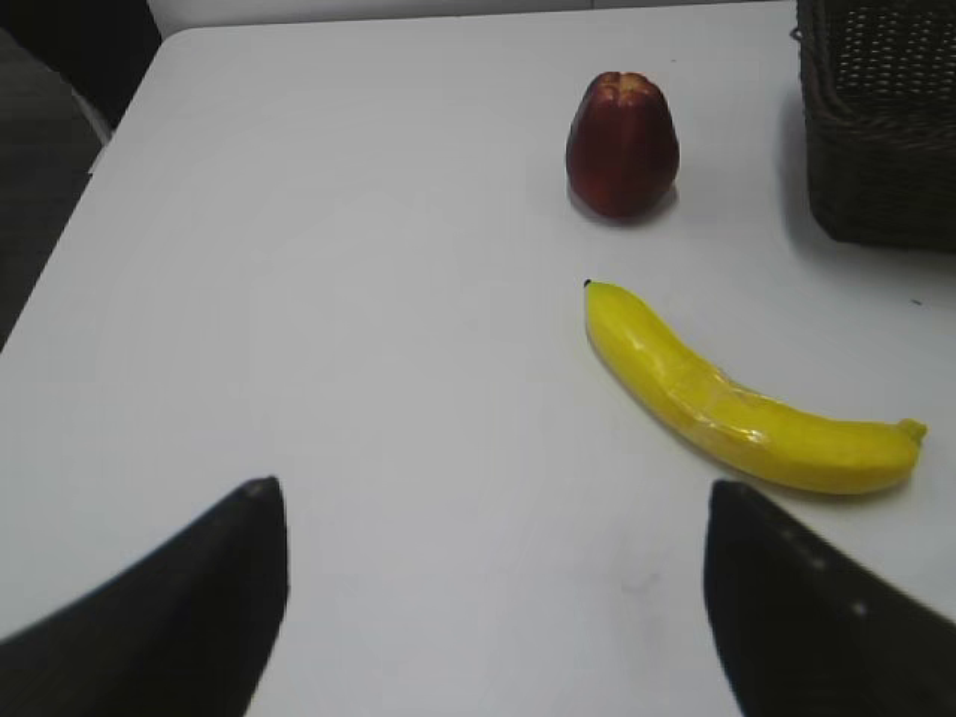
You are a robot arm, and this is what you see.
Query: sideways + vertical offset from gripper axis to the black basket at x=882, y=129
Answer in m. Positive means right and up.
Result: (+0.211, +0.033)
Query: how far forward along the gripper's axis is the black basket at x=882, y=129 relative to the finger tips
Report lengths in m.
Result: 0.308
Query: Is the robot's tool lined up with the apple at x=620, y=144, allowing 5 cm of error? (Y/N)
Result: N
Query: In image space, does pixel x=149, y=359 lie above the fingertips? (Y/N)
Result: Y
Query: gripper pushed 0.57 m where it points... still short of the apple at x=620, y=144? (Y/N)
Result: N
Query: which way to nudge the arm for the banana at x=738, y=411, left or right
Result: right
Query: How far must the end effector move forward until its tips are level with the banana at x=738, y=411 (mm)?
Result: 226
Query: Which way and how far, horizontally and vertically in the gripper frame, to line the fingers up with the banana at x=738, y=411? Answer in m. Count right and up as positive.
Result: (+0.125, -0.094)
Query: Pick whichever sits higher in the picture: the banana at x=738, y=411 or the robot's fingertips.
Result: the banana at x=738, y=411
